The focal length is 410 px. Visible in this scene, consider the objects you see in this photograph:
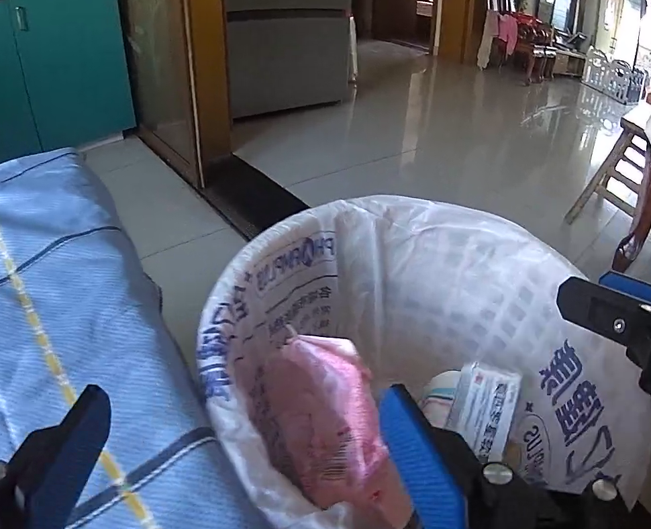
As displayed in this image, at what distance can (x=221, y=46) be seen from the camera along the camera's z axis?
119.8 centimetres

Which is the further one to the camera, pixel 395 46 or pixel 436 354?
pixel 395 46

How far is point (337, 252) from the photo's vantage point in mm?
311

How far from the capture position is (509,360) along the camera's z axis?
32.1 cm

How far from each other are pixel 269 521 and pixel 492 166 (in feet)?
5.86

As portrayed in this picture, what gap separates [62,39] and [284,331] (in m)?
1.54

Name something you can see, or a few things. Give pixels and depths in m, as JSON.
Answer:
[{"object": "crumpled pink printed wrapper", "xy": [321, 415], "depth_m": 0.208}]

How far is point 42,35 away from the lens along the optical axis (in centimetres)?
107.7

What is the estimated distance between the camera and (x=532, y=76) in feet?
11.37

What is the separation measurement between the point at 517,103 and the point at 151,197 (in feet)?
8.76

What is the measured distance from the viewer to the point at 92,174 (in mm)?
314

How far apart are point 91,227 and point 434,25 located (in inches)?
172.58

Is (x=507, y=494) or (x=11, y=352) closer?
(x=507, y=494)

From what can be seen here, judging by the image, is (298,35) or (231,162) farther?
(298,35)

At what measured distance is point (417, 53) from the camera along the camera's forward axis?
145.17 inches

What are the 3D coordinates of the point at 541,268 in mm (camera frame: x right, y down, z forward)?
(172, 2, 295)

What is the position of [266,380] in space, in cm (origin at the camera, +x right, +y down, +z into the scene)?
(-3.5, 7.0, 24.1)

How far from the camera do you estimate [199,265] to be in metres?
0.98
